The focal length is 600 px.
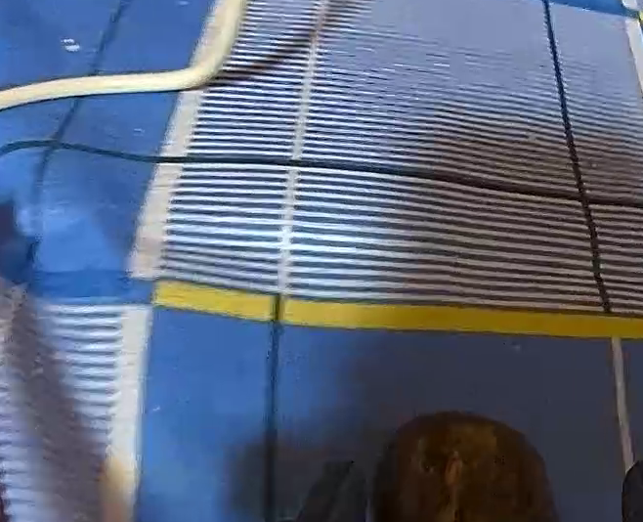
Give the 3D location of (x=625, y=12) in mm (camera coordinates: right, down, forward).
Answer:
(129, -117, 229)

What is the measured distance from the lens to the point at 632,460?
0.140 metres

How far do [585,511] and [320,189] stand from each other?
117 millimetres

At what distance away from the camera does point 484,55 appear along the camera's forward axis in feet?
0.696

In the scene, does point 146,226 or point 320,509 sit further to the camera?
point 146,226

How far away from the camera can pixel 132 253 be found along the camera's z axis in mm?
160

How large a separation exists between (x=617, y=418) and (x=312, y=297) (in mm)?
90

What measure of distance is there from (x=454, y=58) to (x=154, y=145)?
0.364 feet

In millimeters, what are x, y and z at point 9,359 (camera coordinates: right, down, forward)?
(-82, 22, 139)

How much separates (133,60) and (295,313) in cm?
11.6

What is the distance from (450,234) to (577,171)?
0.179ft

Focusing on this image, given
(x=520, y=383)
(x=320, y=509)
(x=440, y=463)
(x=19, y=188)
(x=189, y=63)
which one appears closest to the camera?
(x=320, y=509)

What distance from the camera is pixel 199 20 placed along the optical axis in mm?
215

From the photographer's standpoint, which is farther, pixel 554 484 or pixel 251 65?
pixel 251 65

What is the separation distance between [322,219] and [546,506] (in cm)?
9.8

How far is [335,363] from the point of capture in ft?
0.497

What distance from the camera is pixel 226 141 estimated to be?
0.609ft

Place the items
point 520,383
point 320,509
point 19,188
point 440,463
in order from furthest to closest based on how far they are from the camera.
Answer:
point 19,188 > point 520,383 > point 440,463 > point 320,509

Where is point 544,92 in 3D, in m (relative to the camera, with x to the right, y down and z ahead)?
(0.079, -0.064, 0.205)

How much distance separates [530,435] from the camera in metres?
0.144

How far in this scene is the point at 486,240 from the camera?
0.564 ft

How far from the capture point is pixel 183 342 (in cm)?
15.0

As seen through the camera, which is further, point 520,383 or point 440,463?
point 520,383
